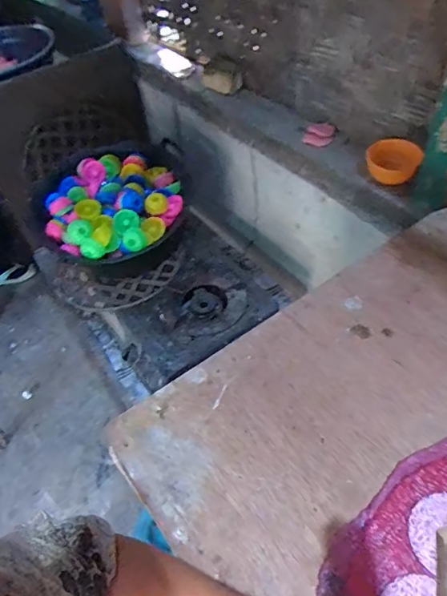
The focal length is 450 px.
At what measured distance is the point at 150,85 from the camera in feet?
4.88

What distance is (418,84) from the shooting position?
2.900 ft

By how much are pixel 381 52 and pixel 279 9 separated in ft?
1.05

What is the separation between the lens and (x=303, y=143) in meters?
1.14

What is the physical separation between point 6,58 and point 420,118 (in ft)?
4.16

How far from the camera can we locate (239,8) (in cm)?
124.9

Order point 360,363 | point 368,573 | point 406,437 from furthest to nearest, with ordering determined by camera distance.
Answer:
point 360,363 > point 406,437 > point 368,573

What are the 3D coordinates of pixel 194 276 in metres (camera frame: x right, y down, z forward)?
(-0.081, -0.059, 1.250)

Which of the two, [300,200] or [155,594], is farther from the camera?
[300,200]

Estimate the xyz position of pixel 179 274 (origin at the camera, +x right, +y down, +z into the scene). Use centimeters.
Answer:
(-12.2, -6.6, 125.2)

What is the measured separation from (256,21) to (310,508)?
3.918ft

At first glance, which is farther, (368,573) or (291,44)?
(291,44)

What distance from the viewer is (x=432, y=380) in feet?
1.88

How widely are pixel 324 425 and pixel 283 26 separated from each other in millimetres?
1010

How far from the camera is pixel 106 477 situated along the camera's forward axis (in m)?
1.47

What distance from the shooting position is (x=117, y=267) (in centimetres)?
116.6

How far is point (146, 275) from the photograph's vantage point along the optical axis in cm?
124.7

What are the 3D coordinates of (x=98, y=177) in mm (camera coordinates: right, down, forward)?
(-349, -336, 1252)

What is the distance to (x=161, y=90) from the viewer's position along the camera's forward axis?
1.48 m

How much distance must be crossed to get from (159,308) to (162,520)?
0.74 m

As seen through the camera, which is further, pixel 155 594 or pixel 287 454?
pixel 287 454

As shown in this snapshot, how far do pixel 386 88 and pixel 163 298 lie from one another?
71.8cm

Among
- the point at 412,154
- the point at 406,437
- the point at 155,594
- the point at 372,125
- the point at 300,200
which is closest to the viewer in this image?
the point at 155,594
